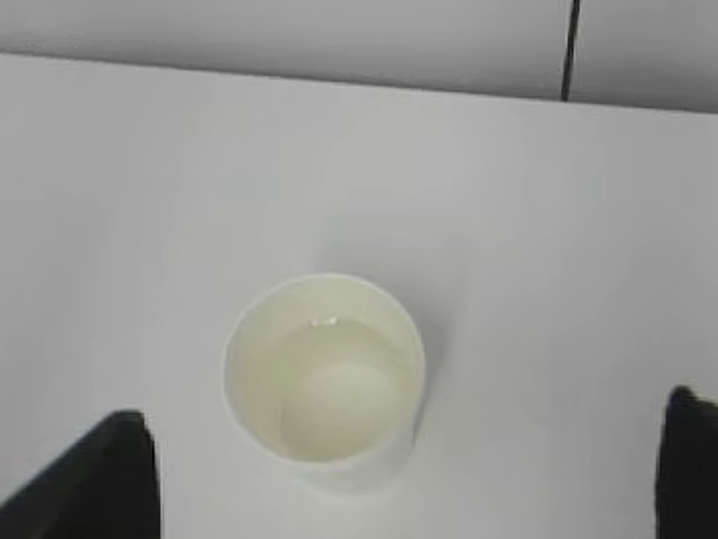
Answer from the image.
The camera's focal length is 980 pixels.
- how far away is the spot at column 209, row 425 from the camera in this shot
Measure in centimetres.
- 44.1 cm
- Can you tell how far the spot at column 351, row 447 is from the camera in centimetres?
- 42.2 cm
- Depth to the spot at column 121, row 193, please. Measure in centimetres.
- 50.3 cm
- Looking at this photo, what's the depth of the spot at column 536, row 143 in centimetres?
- 48.7 cm
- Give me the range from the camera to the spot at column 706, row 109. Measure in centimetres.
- 50.6 cm
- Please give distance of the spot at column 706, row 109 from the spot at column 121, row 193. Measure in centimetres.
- 30.5 cm
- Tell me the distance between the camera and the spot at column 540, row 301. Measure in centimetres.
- 44.8 cm
